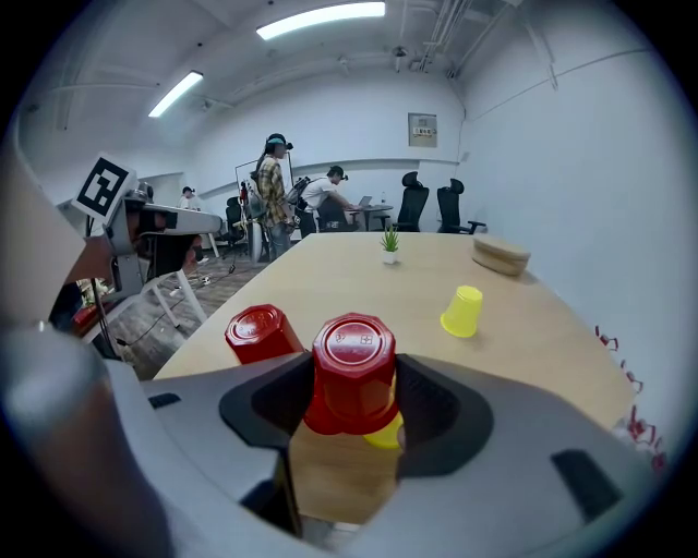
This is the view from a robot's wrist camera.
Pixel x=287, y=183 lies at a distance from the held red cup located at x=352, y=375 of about 3.09 metres.
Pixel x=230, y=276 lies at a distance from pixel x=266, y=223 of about 1.40 metres.
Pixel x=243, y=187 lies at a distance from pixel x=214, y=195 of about 2.70 metres.
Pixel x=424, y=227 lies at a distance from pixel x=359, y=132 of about 1.91 metres.
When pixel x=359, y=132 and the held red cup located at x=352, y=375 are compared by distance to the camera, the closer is the held red cup located at x=352, y=375.
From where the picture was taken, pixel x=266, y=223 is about 1.45 metres away.
